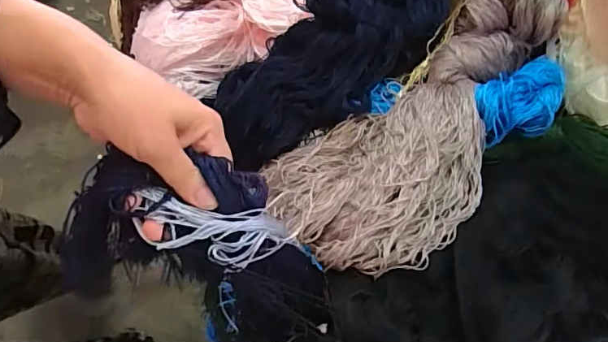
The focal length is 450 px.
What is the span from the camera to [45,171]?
1.274 m

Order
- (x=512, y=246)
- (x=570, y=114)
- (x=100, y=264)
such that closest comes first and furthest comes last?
1. (x=512, y=246)
2. (x=570, y=114)
3. (x=100, y=264)

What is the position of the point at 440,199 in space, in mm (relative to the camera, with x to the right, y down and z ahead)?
(111, 23, 364)

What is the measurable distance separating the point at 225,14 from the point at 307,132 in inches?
8.03

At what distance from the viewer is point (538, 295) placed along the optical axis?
335mm

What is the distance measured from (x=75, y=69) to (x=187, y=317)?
36.71 inches

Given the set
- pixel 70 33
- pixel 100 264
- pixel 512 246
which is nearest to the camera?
pixel 70 33

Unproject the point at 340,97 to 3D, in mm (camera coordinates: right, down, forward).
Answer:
(36, -70, 427)

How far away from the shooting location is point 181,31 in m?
0.513

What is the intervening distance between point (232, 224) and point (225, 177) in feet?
0.099

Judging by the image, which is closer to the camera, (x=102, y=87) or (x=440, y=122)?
(x=102, y=87)

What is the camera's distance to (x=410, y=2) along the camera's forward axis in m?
0.443

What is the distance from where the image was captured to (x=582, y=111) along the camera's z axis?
389mm

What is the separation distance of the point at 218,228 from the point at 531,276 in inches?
9.33

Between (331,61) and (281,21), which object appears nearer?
(331,61)

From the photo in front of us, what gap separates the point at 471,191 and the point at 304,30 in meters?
0.239

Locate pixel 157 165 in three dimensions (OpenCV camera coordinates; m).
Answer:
(-0.086, -0.004, 0.275)

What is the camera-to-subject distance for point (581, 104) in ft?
1.265

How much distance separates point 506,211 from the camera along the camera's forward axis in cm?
36.9

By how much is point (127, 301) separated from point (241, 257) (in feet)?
2.972

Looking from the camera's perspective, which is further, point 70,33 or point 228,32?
point 228,32

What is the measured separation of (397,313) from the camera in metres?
0.362

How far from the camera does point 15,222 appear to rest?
735mm
